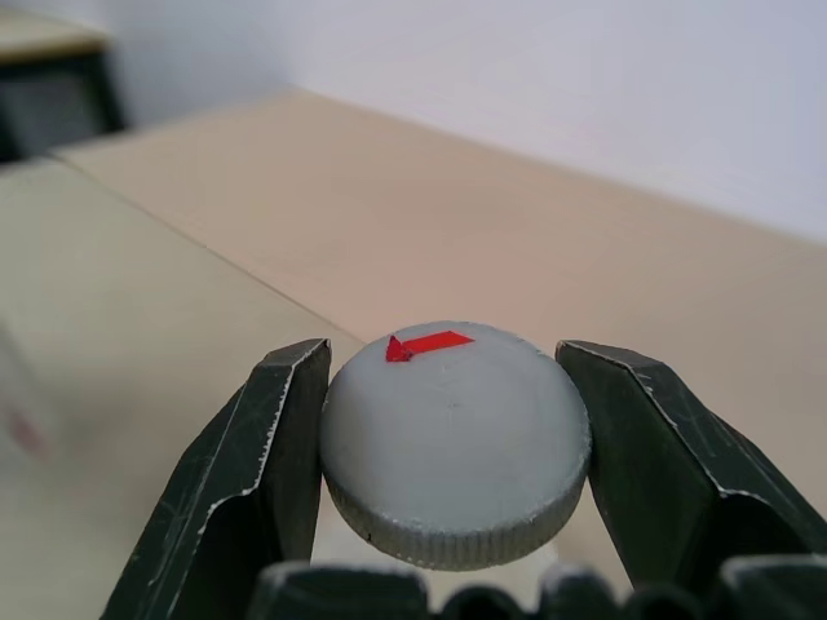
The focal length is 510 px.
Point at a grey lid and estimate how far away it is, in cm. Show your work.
Position in the image: (455, 448)
Opposite edges: (321, 445), (589, 445)
Size in pixels = 589 − 321 = 268 px
True size ≈ 4.4 cm
Distance = focal length × true size ÷ size in pixels = 510 × 4.4 ÷ 268 = 8.4 cm
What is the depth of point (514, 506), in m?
0.072
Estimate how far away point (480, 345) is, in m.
0.099
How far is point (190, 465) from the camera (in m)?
0.061
